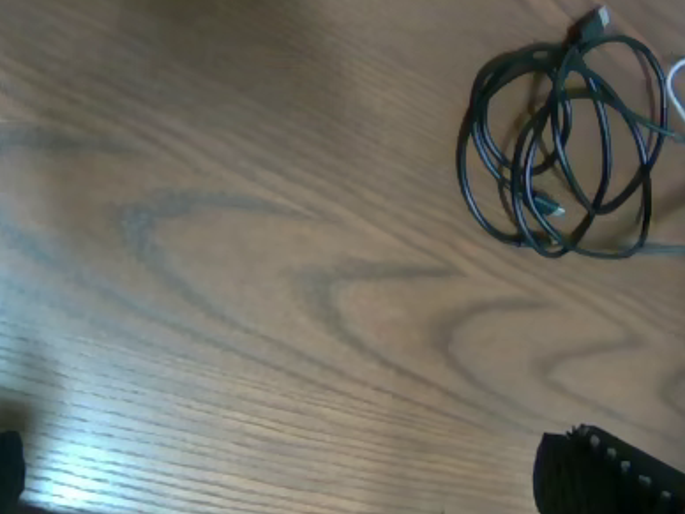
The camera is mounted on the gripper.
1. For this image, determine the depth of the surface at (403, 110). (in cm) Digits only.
35.2
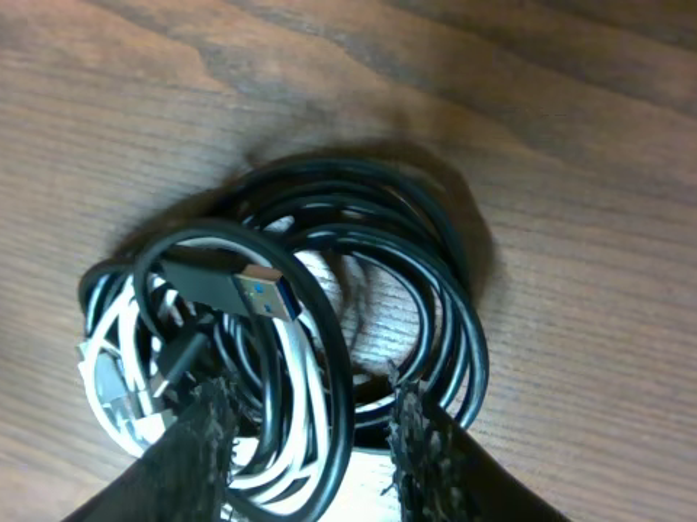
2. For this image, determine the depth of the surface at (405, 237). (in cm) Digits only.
14.2
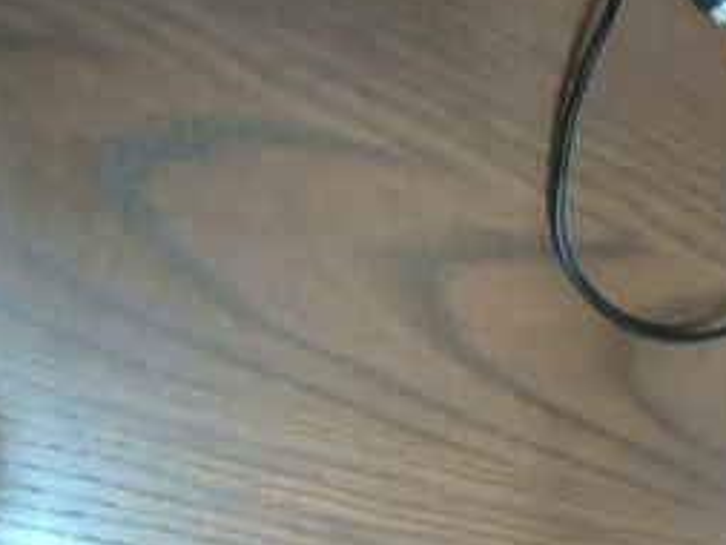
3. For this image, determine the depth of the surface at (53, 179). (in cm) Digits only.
28.3
